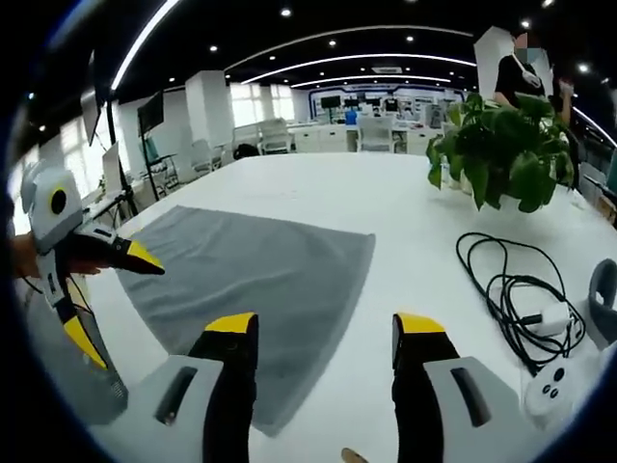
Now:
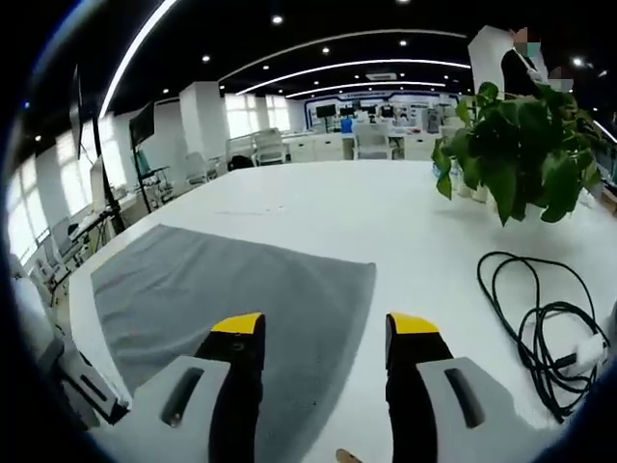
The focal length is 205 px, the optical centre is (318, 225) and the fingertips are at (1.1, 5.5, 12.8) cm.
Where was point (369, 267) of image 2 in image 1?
[370, 237]
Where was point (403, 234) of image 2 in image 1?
[399, 216]
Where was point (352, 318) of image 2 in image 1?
[356, 275]
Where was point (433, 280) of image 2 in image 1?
[420, 251]
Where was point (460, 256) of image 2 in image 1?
[446, 237]
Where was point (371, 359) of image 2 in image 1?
[369, 316]
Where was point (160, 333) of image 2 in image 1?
[192, 292]
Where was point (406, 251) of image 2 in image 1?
[400, 229]
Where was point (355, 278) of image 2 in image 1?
[359, 245]
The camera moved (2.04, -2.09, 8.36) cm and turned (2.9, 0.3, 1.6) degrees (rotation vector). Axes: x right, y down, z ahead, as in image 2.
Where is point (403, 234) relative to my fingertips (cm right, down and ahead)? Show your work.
Same point in image 1: (399, 216)
Lens distortion: too large to triangulate
Depth ≈ 33.6 cm
Right of the camera ≈ 14.9 cm
Down from the camera ≈ 1.7 cm
Offset = (right, down, depth) - fingertips = (14.9, 1.7, 33.6) - (1.1, 5.5, 12.8) = (13.8, -3.8, 20.8) cm
Would the fingertips close on that exact spot? no
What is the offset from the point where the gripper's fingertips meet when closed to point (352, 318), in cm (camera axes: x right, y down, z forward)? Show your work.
Same point in image 1: (356, 275)
Lens distortion: too large to triangulate
Depth ≈ 20.5 cm
Right of the camera ≈ 3.7 cm
Down from the camera ≈ 10.2 cm
Offset = (right, down, depth) - fingertips = (3.7, 10.2, 20.5) - (1.1, 5.5, 12.8) = (2.6, 4.7, 7.7) cm
Would the fingertips close on that exact spot? no
